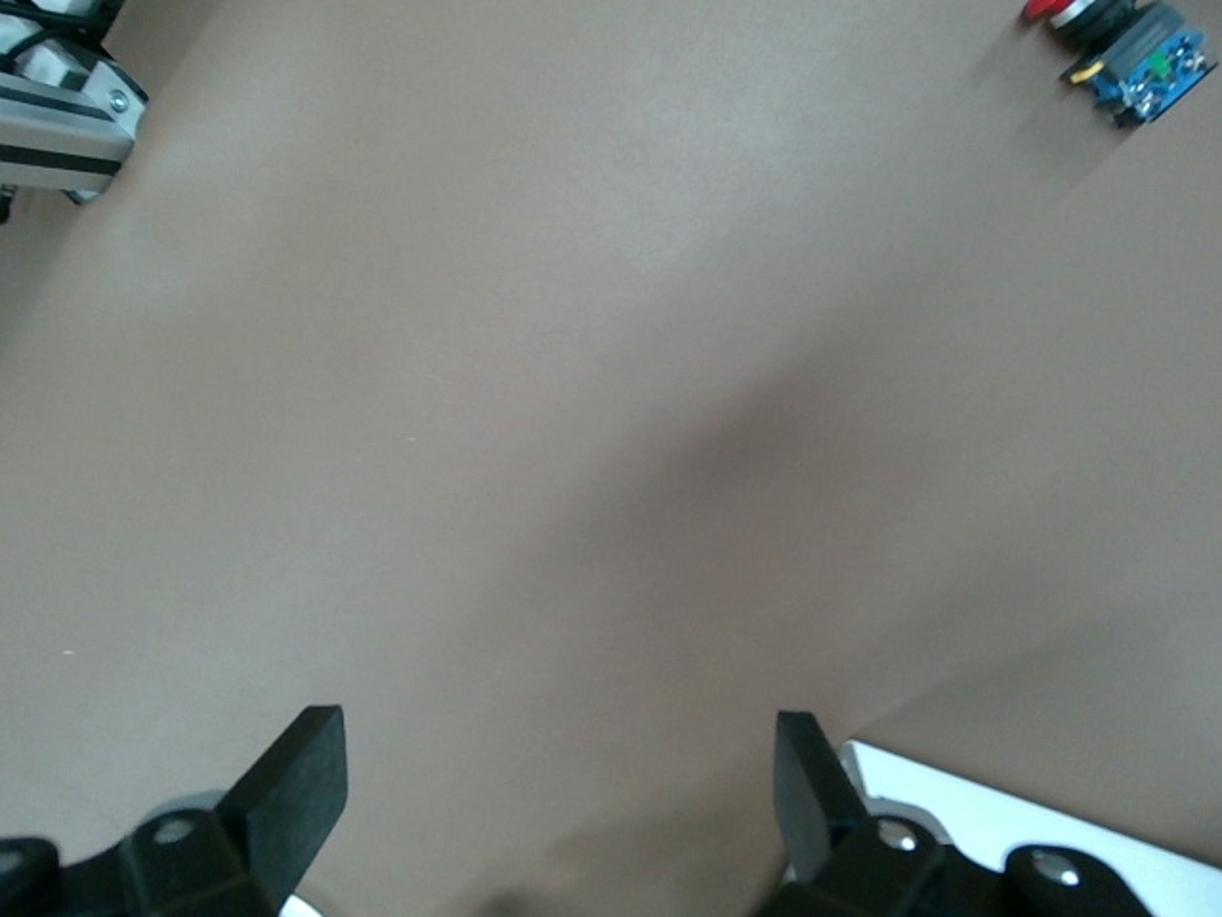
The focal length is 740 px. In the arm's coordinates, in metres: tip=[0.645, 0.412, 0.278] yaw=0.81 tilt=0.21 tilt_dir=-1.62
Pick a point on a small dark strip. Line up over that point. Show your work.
Small dark strip: at (73, 167)
Where the gripper would land: (669, 442)
Error right in the image ≈ -0.329 m
Error up in the image ≈ 0.159 m
Image right, in the arm's axes = (cos(yaw), sin(yaw)) = (cos(0.81), sin(0.81)) = (0.689, 0.724)
Image up, in the arm's axes = (-sin(yaw), cos(yaw)) = (-0.724, 0.689)
Move = error right × image right + error up × image up = -0.329 × (0.689, 0.724) + 0.159 × (-0.724, 0.689) = (-0.342, -0.129) m
Target = tip + move = (0.645, 0.412) + (-0.342, -0.129) = (0.303, 0.283) m
Length of the move = √((-0.342)² + (-0.129)²) = 0.366 m
Lined up before moving (within 0.02 m)? 0.366 ≥ 0.02, so no
